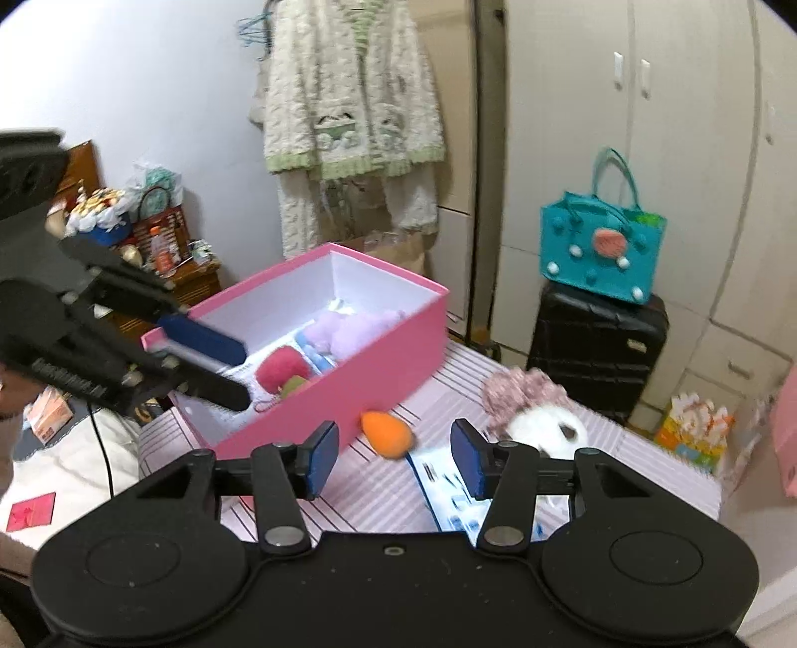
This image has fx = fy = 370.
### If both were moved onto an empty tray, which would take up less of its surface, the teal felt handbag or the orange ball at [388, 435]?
the orange ball

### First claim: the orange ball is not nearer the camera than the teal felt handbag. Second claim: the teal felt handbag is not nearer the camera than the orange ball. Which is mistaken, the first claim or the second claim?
the first claim

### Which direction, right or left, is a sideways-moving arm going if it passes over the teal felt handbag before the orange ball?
left

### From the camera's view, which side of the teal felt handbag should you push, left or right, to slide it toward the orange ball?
right

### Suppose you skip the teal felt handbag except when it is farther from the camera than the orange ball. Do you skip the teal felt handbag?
no

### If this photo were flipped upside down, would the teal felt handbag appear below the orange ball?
yes

